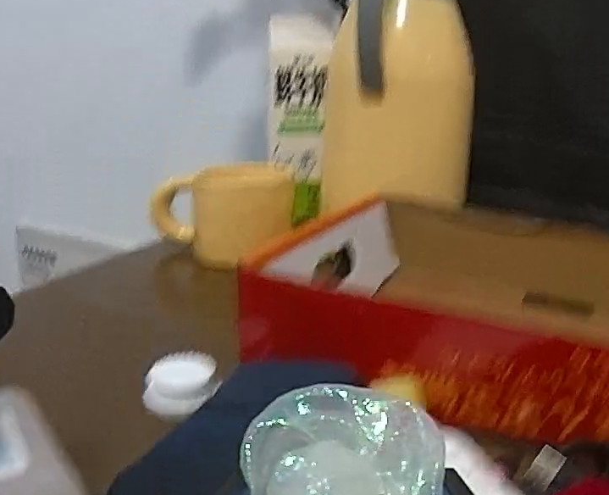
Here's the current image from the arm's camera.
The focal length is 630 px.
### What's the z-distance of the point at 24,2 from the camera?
The point at 24,2 is at a depth of 115.9 cm.

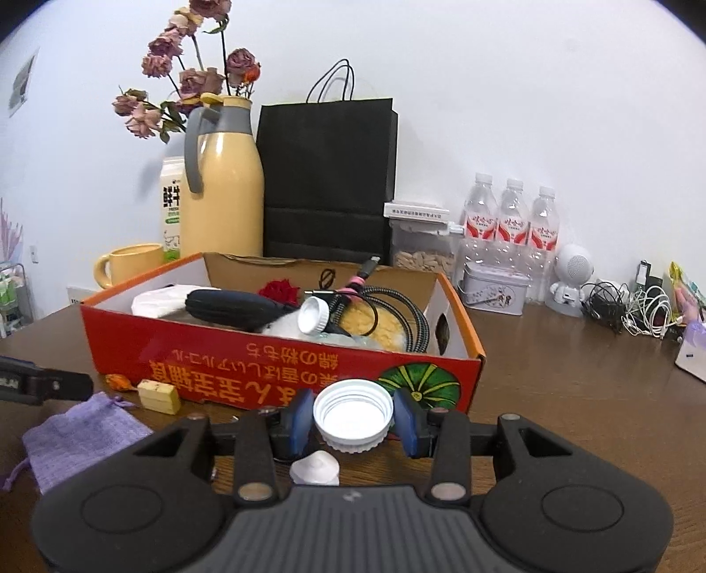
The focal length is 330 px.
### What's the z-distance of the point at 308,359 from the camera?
The point at 308,359 is at a depth of 19.7 cm.

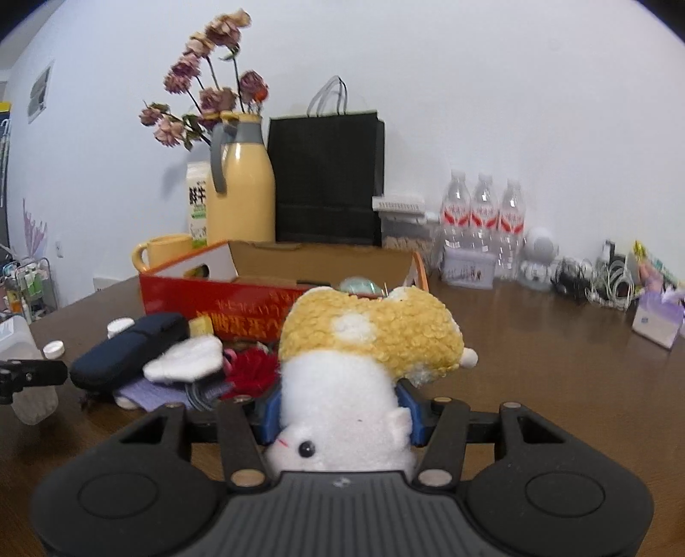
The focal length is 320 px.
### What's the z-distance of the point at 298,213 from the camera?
The point at 298,213 is at a depth of 65.2 cm.

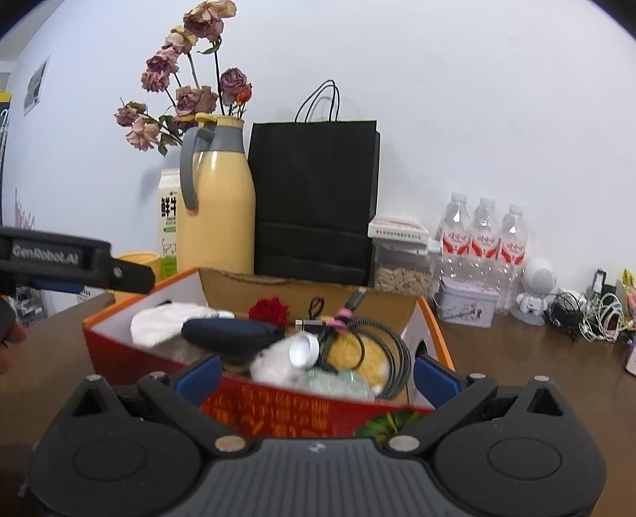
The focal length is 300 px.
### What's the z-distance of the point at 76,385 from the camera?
The point at 76,385 is at a depth of 22.3 cm.

